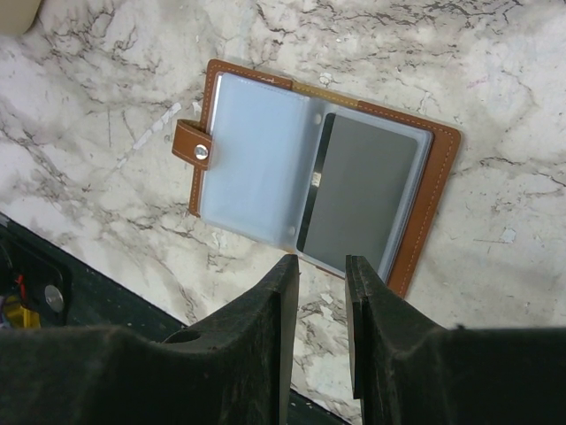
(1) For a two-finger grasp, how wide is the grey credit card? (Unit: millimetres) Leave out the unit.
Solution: 52
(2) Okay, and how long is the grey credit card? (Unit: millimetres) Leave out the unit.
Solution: 84
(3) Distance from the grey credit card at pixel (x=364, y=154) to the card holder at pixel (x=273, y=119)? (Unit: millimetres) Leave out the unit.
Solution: 58
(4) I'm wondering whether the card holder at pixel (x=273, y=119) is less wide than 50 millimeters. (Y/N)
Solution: N
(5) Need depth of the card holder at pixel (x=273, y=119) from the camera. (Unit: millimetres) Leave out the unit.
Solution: 219
